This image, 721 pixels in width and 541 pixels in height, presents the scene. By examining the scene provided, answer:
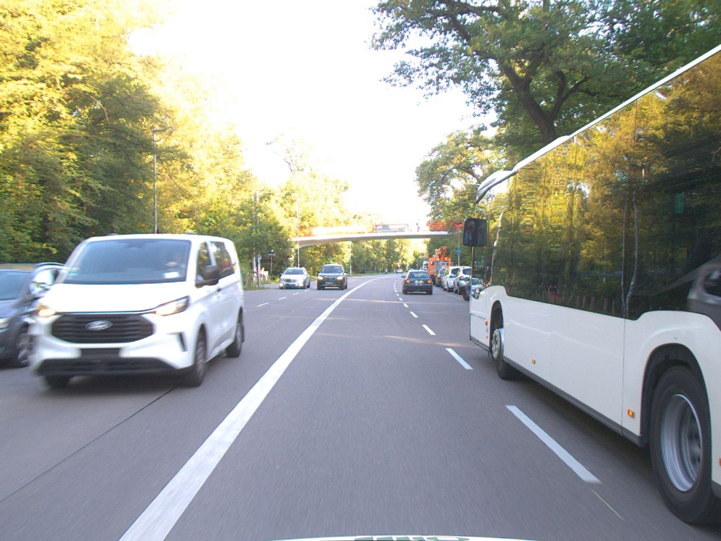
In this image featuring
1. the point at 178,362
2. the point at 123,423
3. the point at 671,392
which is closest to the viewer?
the point at 671,392

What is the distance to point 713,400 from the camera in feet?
14.4

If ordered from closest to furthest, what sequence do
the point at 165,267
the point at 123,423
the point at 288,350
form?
the point at 123,423, the point at 165,267, the point at 288,350

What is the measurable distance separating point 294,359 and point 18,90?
1991 centimetres

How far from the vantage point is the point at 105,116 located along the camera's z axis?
109 ft

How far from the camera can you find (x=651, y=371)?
510 cm

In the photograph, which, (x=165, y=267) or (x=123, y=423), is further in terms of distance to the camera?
(x=165, y=267)

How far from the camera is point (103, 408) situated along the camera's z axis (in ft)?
26.3

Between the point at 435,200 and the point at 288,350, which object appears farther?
the point at 435,200

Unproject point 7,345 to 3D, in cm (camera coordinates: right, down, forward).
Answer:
(-560, 114, 1166)

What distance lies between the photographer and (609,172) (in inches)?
243

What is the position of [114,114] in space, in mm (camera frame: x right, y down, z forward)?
(-10501, -6355, 31262)

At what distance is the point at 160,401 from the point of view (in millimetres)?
8251

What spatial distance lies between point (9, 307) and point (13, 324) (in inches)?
13.9

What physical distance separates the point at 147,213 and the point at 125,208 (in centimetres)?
510

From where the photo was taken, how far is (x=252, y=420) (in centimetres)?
725

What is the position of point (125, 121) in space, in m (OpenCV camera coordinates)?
(-11.56, -6.97, 35.99)

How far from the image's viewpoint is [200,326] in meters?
9.70

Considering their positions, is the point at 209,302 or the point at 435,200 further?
the point at 435,200

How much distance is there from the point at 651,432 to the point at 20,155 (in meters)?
24.9

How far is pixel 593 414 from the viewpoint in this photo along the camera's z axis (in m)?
7.69

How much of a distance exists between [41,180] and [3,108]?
153 inches

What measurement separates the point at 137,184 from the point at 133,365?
29804 millimetres
